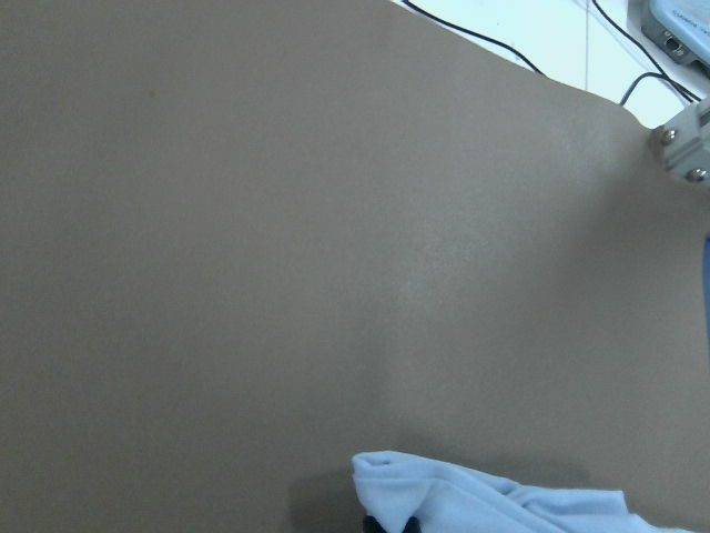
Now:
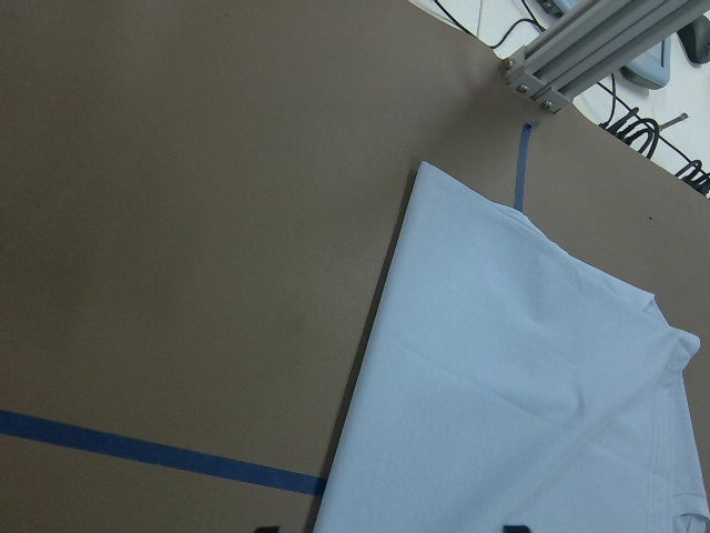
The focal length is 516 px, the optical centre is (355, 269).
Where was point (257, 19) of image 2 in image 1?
[209, 100]
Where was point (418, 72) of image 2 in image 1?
[510, 165]
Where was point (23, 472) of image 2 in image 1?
out of view
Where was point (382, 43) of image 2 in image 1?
[442, 122]
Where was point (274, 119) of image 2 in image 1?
[223, 285]
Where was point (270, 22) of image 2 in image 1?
[232, 104]
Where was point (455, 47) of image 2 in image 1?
[570, 117]
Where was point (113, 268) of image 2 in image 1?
out of view
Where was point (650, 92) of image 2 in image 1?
out of view
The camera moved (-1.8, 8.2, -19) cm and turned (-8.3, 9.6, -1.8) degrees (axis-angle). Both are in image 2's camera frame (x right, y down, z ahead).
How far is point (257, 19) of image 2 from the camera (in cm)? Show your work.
Same point in image 1: (209, 100)
Lens distortion: small
With the camera's turn undone = (209, 100) rotated by (8.3, -9.6, 1.8) degrees = (104, -9)
Shift in x = 104 − 257 = -153 px
Pixels from centre = 104 − 355 = -251 px
Depth = (focal length × move right − pixels from centre × move ahead) / shift = (516 × (-1.8) − (-251) × (-19)) / (-153) = (-928.8 − 4769) / (-153) = -5697.8 / (-153) = 37.2 cm
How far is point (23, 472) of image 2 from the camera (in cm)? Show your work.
Same point in image 1: out of view, so can't triangulate
Depth by eye ≈ 23.8 cm
